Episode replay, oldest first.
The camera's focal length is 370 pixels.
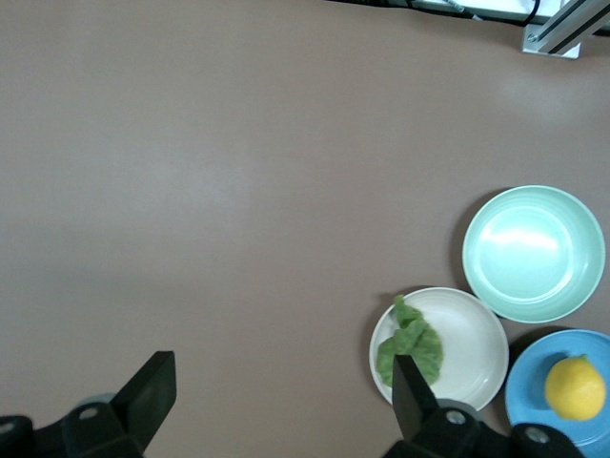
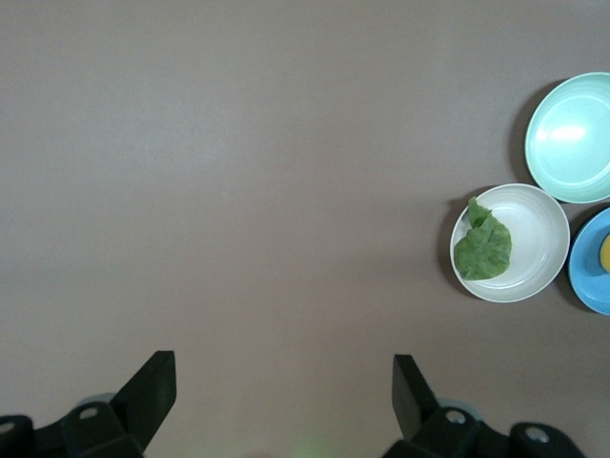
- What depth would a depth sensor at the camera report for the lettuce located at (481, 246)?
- 60.0 cm
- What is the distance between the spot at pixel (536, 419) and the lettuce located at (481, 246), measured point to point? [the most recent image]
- 36.4 cm
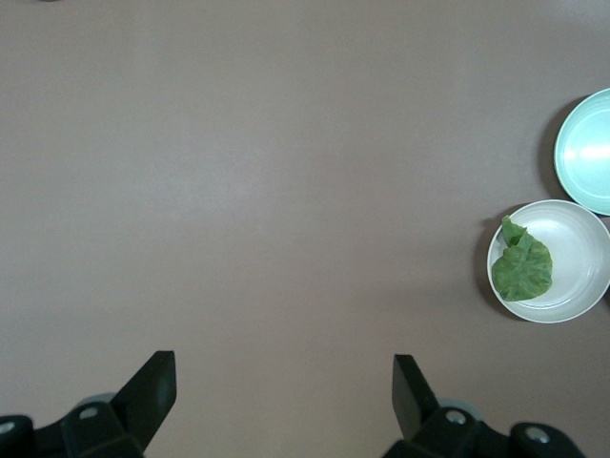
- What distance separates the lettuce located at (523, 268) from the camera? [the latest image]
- 58.9 cm
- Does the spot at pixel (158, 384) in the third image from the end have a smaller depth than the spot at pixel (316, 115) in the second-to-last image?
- Yes
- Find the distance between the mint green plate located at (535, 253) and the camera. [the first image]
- 54.0 cm
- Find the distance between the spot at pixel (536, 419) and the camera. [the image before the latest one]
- 68.3 cm
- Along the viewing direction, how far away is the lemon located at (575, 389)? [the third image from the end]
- 49.0 cm
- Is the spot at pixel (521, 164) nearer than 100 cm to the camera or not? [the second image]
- Yes
